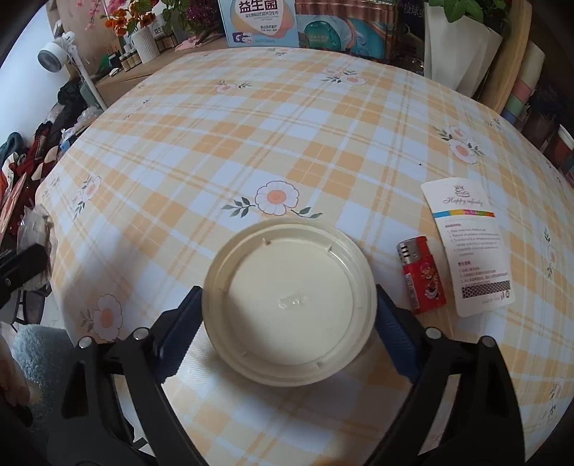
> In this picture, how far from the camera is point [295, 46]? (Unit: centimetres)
42.4cm
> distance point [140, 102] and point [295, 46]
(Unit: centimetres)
39.8cm
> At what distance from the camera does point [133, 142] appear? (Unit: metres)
0.220m
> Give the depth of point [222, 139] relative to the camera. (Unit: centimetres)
19.6cm
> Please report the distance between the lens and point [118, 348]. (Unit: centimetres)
5.5cm
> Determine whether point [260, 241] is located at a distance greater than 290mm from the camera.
no
